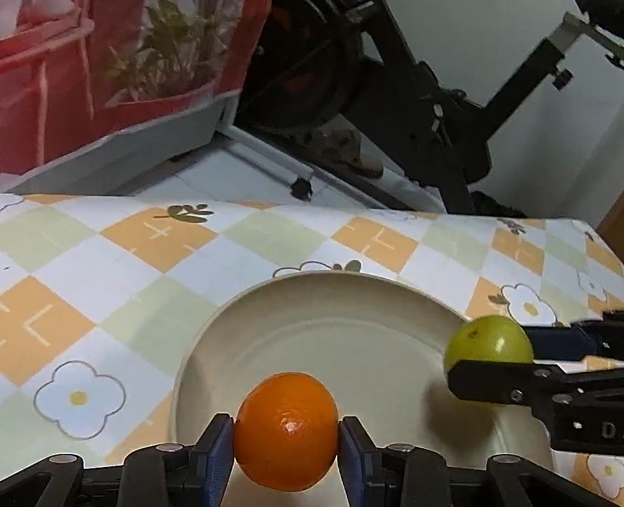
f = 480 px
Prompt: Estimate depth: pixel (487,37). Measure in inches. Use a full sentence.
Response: The estimated depth of pixel (487,37) from the camera is 47.2 inches.

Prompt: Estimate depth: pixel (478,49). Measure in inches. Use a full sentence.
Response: The estimated depth of pixel (478,49) from the camera is 48.3 inches.

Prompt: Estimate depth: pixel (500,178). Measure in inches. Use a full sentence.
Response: The estimated depth of pixel (500,178) from the camera is 54.6 inches.

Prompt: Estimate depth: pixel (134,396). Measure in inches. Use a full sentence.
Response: The estimated depth of pixel (134,396) from the camera is 8.3 inches.

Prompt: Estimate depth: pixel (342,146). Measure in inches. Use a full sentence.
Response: The estimated depth of pixel (342,146) from the camera is 54.4 inches.

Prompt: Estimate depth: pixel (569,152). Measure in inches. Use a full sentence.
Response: The estimated depth of pixel (569,152) from the camera is 49.1 inches.

